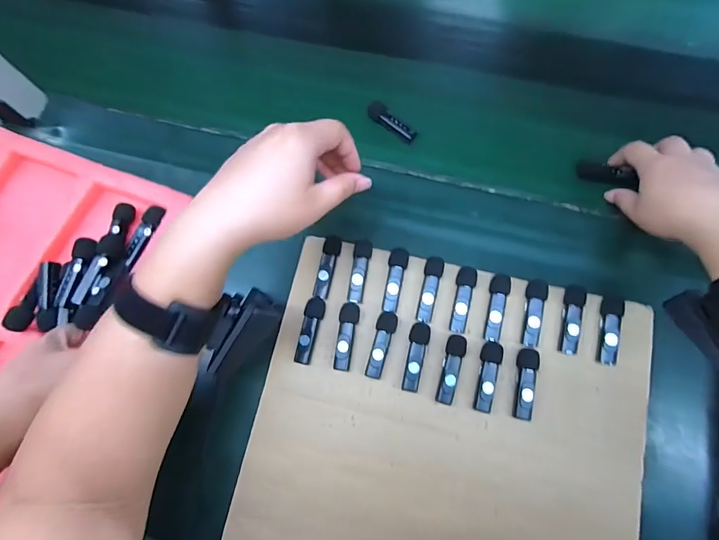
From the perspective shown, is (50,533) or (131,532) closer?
(50,533)

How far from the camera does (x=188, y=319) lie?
249 mm

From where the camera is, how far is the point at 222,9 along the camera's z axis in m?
0.76

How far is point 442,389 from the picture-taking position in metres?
0.36

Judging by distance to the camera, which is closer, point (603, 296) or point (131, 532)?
point (131, 532)

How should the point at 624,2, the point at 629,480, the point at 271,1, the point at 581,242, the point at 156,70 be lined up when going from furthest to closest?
1. the point at 624,2
2. the point at 271,1
3. the point at 156,70
4. the point at 581,242
5. the point at 629,480

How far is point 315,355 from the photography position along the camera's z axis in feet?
1.24

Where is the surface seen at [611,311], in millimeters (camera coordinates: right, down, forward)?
(241, 40, 370)

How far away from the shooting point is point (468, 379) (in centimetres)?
37.0

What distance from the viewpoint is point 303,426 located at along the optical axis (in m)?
0.36

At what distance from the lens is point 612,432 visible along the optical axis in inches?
14.00

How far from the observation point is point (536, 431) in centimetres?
35.8

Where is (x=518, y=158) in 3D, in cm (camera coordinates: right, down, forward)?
(17.9, -12.6, 43.7)

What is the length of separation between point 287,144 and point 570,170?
0.34 meters

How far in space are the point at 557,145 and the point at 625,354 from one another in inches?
9.22

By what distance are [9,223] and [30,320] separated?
5.64 inches

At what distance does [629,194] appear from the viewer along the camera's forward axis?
0.38m

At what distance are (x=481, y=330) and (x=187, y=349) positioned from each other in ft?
0.86

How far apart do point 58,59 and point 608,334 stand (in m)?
0.69

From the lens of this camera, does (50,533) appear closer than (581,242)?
Yes

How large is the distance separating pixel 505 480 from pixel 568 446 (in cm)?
6.6

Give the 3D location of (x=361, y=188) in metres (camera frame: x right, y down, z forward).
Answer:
(0.002, -0.064, 0.303)

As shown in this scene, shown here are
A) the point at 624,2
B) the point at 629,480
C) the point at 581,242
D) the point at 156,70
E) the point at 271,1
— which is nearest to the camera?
the point at 629,480
